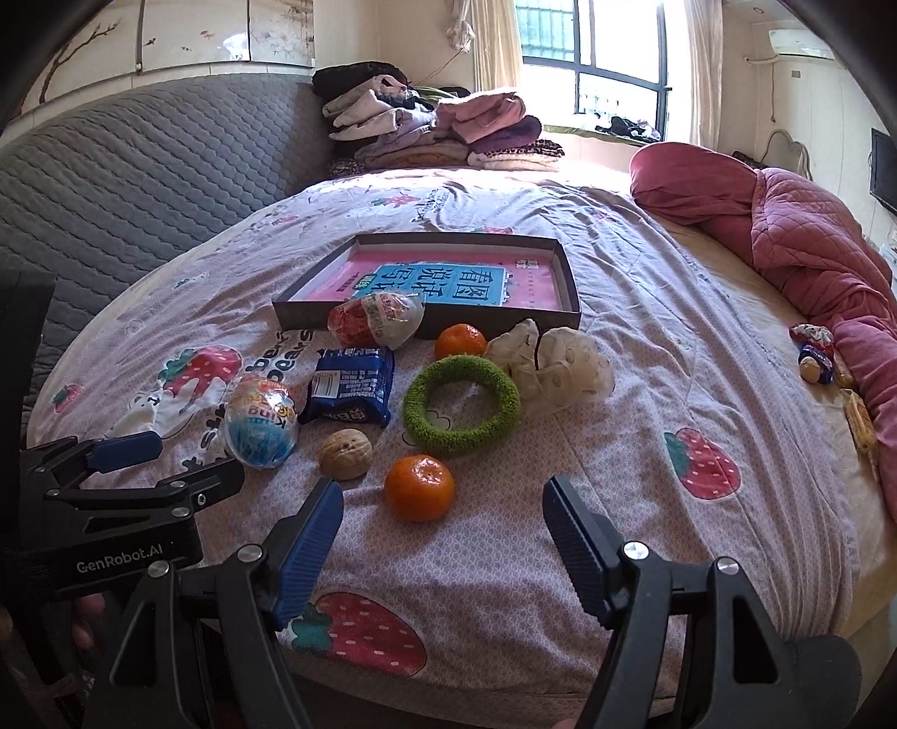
- Tell me how wide the tangerine @ (x=419, y=489) is.
- It's about 0.038 m across.
- I'd like to know the distance between the shallow dark box @ (x=294, y=314) and the tangerine @ (x=419, y=489).
- That's roughly 0.243 m.
